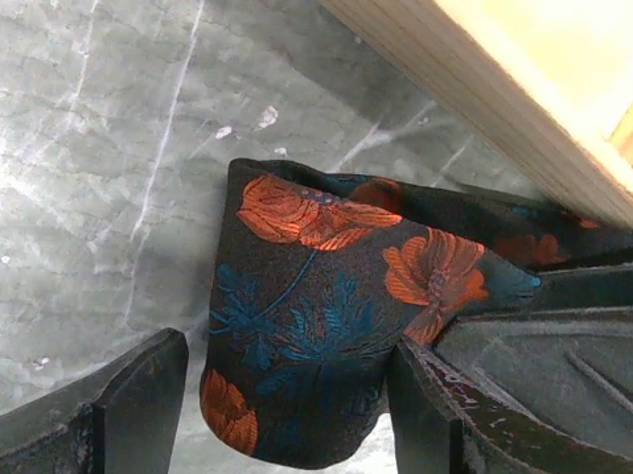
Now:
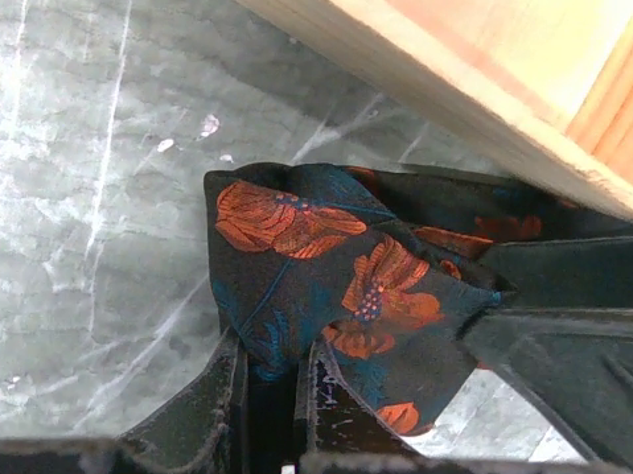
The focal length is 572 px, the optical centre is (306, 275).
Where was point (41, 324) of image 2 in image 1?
[78, 305]
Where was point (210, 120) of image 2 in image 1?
[270, 112]
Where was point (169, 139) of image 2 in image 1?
[228, 126]
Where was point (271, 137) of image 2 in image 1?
[326, 135]
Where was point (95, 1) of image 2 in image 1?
out of view
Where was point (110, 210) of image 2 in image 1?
[161, 193]
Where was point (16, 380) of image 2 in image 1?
[45, 362]
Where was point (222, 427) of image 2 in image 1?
on the gripper
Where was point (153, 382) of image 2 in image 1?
hidden
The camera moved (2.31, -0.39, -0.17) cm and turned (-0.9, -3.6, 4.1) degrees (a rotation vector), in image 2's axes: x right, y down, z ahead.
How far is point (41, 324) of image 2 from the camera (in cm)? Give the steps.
Same point in image 1: (78, 305)
Lens distortion: small
With the camera's turn undone = (78, 305) rotated by (0.9, 3.6, -4.1) degrees = (121, 310)
Parallax in x = 121 − 41 = 80 px
Pixels from centre = 121 − 306 = -185 px
Depth = (focal length × move right − pixels from centre × move ahead) ÷ parallax = (572 × 2.31 − (-185) × (-0.17)) ÷ 80 = (1321.32 − 31.45) ÷ 80 = 1289.87 ÷ 80 = 16.1 cm
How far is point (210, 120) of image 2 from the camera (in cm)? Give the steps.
Same point in image 1: (270, 112)
Lens distortion: small
With the camera's turn undone = (270, 112) rotated by (0.9, 3.6, -4.1) degrees = (294, 104)
Parallax in x = 294 − 210 = 84 px
Pixels from centre = 294 − 306 = -12 px
Depth = (focal length × move right − pixels from centre × move ahead) ÷ parallax = (572 × 2.31 − (-12) × (-0.17)) ÷ 84 = (1321.32 − 2.04) ÷ 84 = 1319.28 ÷ 84 = 15.7 cm
